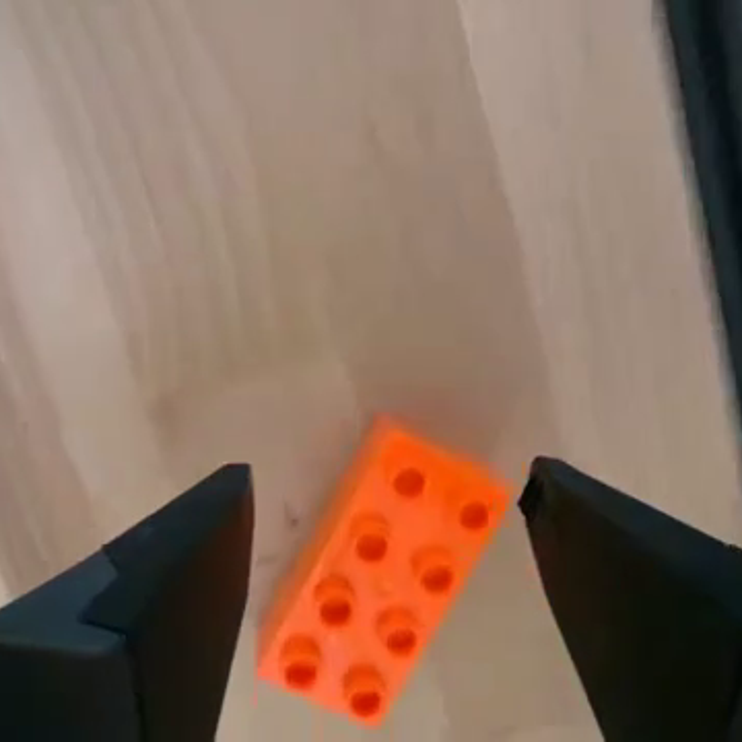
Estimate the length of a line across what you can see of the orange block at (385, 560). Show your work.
True span ≈ 6.2 cm
Endpoints: (307, 696), (448, 454)
Span in the image = √((448 - 307)² + (696 - 454)²) = 280 px
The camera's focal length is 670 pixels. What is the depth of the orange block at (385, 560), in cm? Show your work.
Depth = focal length × true span / span in the image = 670 × 6.2 / 280 = 14.8 cm
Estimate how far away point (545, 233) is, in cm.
15.9
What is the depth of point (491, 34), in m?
0.151
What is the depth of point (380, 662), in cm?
14.7
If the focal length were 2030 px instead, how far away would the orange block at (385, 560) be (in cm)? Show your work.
Depth = focal length × true span / span in the image = 2030 × 6.2 / 280 = 45.0 cm
